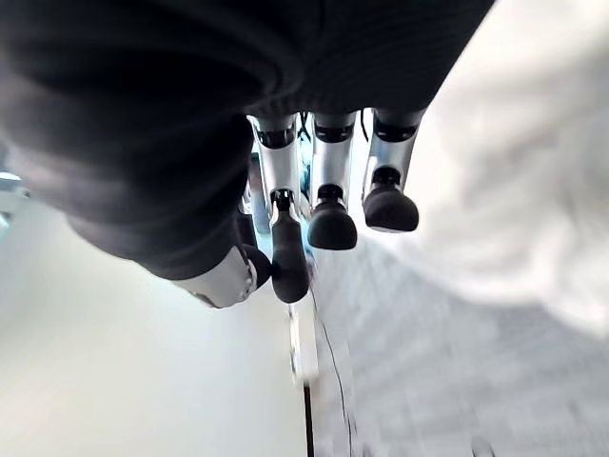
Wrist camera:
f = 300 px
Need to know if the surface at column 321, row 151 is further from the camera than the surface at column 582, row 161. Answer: no
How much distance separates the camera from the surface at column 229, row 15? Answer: 2.1 in
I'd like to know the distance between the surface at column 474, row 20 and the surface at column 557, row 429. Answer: 10.6 in
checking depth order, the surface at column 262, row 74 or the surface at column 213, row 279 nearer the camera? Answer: the surface at column 262, row 74
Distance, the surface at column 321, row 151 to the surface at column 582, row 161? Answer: 6.8 in
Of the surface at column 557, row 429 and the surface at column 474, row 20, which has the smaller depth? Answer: the surface at column 474, row 20
